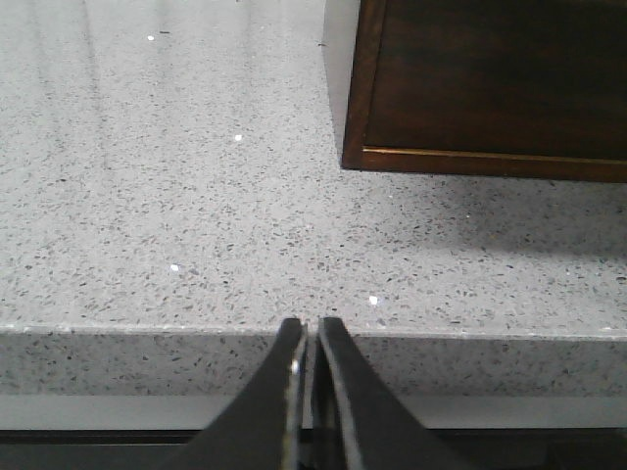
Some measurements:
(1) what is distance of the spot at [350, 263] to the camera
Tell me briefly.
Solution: Maybe 221 mm.
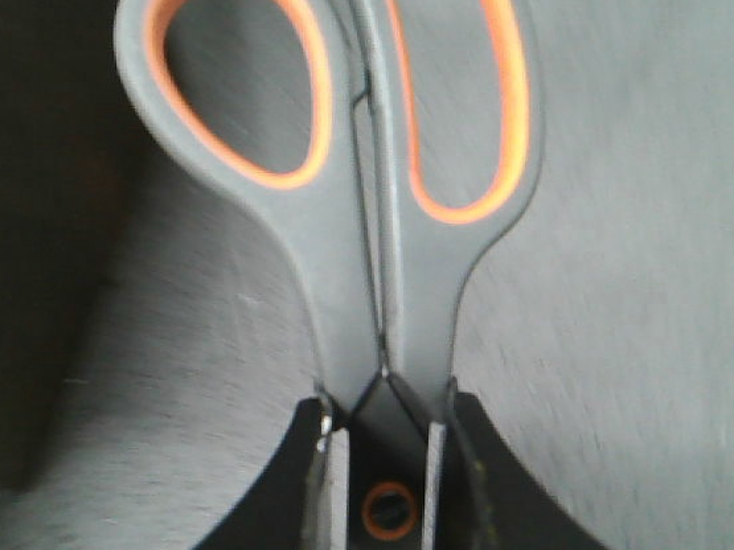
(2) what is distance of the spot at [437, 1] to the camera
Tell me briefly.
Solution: Maybe 476 mm.
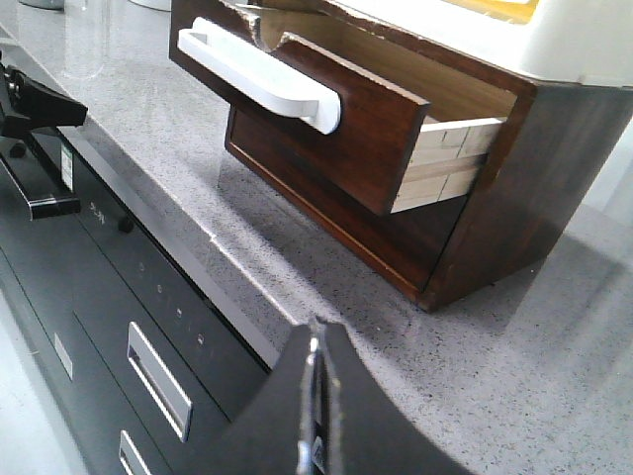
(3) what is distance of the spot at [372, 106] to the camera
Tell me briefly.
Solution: Maybe 307 mm.
